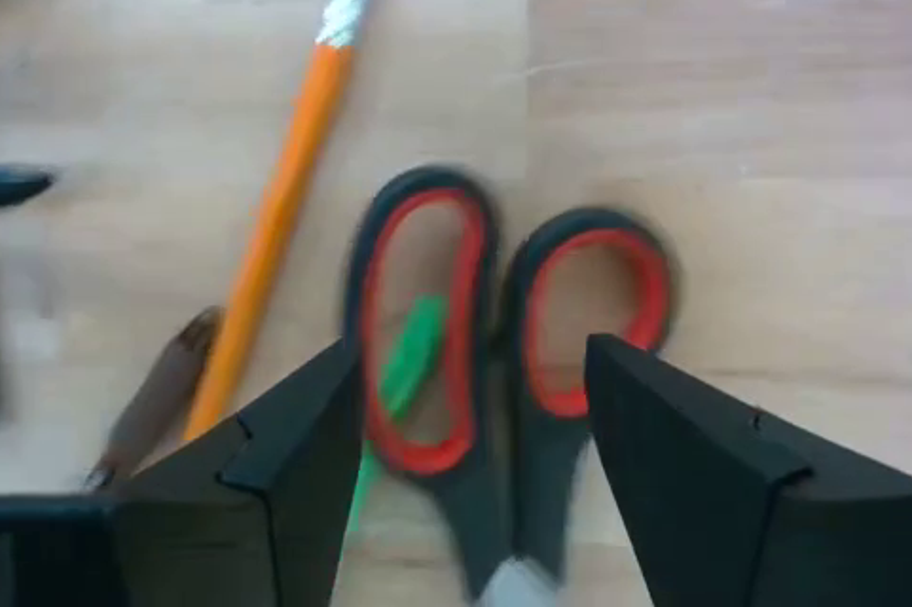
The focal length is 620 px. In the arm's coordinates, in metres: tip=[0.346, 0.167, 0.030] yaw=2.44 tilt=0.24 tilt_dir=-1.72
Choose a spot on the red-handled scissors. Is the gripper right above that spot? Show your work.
Red-handled scissors: pixel (524, 346)
Where the gripper would land: (496, 318)
Gap right in the picture ≈ 0.007 m
Gap up in the picture ≈ -0.006 m
Picture right, in the arm's axes = (cos(yaw), sin(yaw)) = (cos(2.44), sin(2.44)) = (-0.764, 0.645)
Picture up, in the arm's axes = (-sin(yaw), cos(yaw)) = (-0.645, -0.764)
Move = gap right · picture right + gap up · picture up = 0.007 · (-0.764, 0.645) + (-0.006) · (-0.645, -0.764) = (-0.001, 0.009) m
Goal = tip + move = (0.346, 0.167) + (-0.001, 0.009) = (0.345, 0.176) m
Length of the move = √((-0.001)² + 0.009²) = 0.009 m
Lined up (within 0.02 m)? 0.009 < 0.02, so yes
